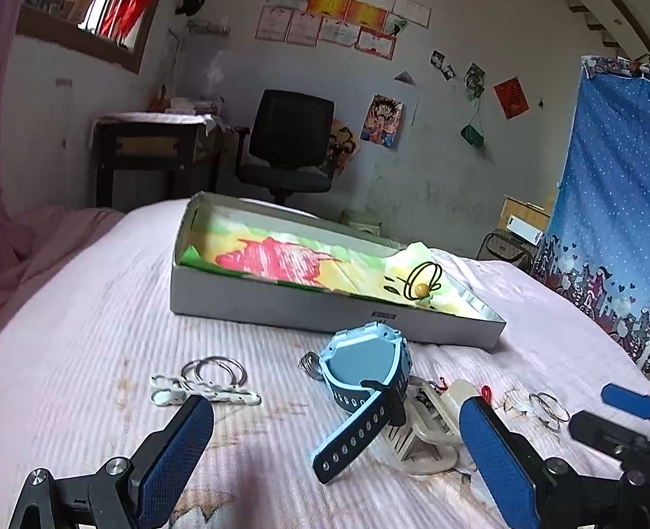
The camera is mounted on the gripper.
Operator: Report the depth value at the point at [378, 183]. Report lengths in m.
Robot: 2.33 metres
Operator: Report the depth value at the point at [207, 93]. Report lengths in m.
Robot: 1.80 metres
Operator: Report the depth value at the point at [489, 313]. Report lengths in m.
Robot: 0.36 metres
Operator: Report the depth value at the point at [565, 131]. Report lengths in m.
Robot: 2.39 metres
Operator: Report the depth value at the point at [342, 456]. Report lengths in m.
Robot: 0.12 metres
